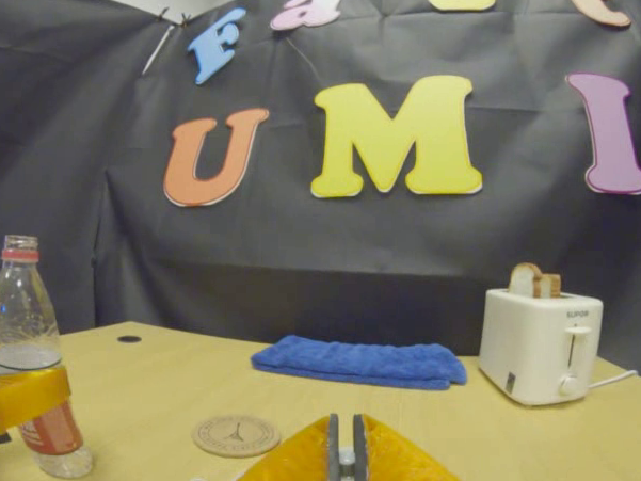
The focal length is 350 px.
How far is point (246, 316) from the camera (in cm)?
82.7
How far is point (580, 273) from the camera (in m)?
0.588
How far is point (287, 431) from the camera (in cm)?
36.7
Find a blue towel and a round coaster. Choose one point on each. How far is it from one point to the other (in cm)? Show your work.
Blue towel: pixel (419, 367), depth ≈ 57.7 cm
Round coaster: pixel (230, 436), depth ≈ 33.2 cm
Offset in the image plane ≈ 25.1 cm
Depth offset = 57.7 − 33.2 = 24.5 cm
Straight-line distance = √(offset in the image plane² + depth offset²) = √(25.1² + 24.5²) = 35.1 cm
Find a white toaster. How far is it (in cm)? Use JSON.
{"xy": [539, 340], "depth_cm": 40.4}
